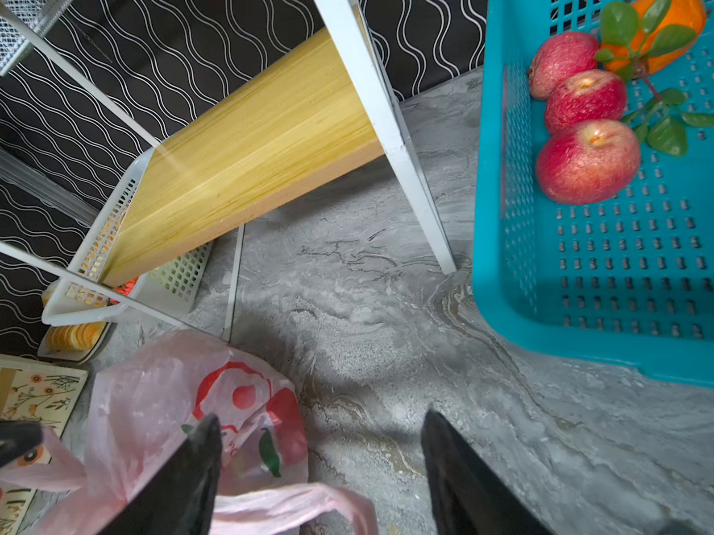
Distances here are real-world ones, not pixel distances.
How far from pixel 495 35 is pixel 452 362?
10.17 inches

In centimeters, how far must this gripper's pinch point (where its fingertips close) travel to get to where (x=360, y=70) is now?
14.3

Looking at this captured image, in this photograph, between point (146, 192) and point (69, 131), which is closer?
point (146, 192)

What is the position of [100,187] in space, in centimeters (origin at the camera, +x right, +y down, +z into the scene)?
(-61.8, -18.1, 64.6)

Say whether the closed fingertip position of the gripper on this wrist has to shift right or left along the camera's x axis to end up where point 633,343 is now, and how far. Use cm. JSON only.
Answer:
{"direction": "right", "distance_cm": 12.4}

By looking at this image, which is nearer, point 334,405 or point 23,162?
point 334,405

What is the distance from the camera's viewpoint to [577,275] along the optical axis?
9.90 inches

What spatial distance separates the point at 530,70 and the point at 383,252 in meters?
0.228

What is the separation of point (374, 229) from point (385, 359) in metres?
0.145

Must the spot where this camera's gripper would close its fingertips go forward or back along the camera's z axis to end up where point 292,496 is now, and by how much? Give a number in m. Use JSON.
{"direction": "forward", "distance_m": 0.062}

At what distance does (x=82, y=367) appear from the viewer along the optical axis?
491 millimetres

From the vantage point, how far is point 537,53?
31.1 centimetres

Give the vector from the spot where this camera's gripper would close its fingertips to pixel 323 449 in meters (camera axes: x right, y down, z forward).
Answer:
(-0.019, 0.104, 0.174)

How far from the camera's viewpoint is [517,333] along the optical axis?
6.15 inches

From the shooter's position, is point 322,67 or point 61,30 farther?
point 61,30

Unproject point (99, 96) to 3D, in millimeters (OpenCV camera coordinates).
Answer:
(-293, -183, 302)

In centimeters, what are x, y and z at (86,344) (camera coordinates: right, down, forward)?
(-48.2, 13.0, 48.1)

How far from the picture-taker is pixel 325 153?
0.189 m

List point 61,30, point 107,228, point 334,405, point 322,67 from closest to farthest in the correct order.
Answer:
point 322,67 < point 334,405 < point 61,30 < point 107,228

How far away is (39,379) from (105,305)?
5.31 inches

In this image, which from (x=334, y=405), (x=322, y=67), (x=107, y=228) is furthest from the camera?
(x=107, y=228)

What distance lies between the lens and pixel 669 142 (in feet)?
0.859

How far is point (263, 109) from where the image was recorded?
0.856ft

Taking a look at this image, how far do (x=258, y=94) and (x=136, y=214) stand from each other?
17.1 cm

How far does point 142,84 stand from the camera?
46.5 centimetres

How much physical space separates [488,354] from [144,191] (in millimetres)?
372

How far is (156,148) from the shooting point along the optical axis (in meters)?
0.350
